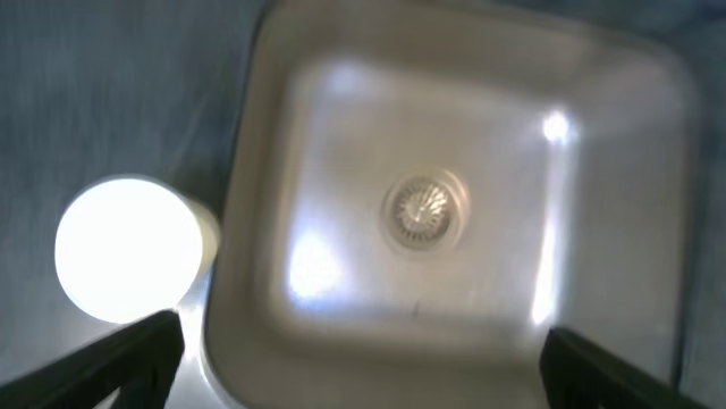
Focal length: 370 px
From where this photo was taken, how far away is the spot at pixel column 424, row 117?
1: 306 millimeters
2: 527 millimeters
1
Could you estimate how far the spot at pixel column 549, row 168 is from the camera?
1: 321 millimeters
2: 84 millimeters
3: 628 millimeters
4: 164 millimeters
1
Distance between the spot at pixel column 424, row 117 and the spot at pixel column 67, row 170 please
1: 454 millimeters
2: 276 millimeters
2
